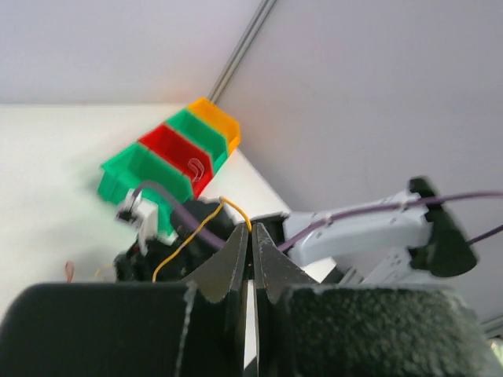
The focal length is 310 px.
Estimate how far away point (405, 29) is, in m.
0.72
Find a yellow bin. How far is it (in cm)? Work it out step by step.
Position in the image: (203, 109)
Opposite edges: (198, 99), (238, 143)
Span in pixels = √((238 - 198)² + (143 - 99)²) = 59 px
True span ≈ 18.0 cm
Depth = focal length · true span / span in pixels = 310 · 18.0 / 59 = 94.6 cm
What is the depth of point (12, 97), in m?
0.63
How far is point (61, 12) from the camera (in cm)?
56.6
